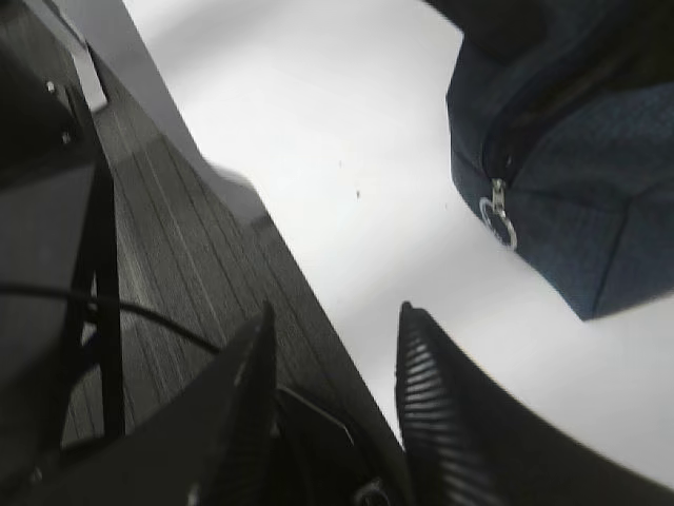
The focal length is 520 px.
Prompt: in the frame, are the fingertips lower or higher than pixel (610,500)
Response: higher

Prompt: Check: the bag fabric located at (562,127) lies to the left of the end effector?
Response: no

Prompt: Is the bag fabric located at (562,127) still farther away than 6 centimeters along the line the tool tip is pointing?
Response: yes

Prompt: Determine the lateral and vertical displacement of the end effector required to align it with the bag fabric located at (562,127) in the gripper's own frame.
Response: right 9.4 centimeters; up 2.6 centimeters

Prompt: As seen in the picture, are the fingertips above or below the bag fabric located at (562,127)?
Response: below

